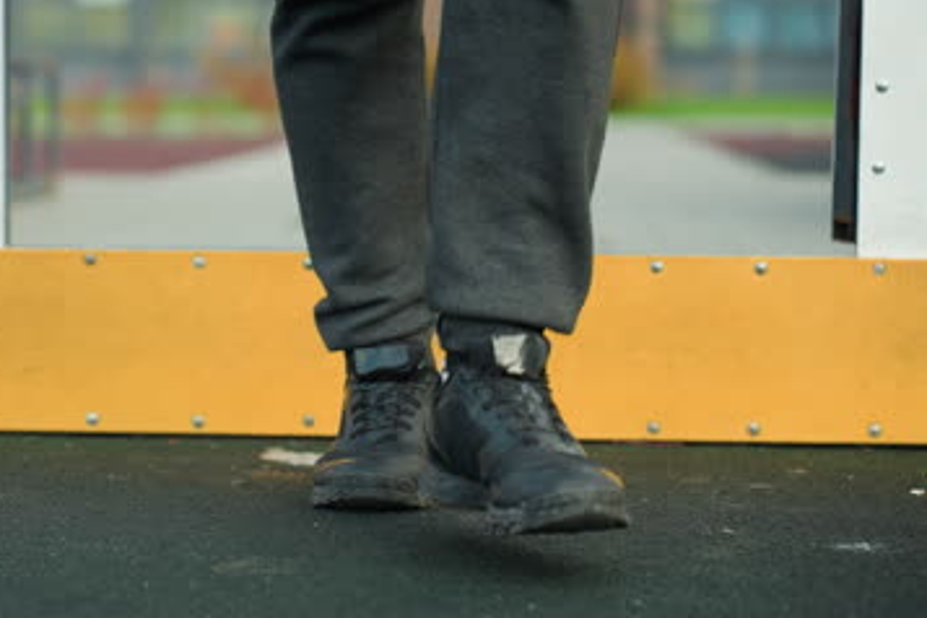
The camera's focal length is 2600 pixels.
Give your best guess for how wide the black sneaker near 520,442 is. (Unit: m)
0.10 m
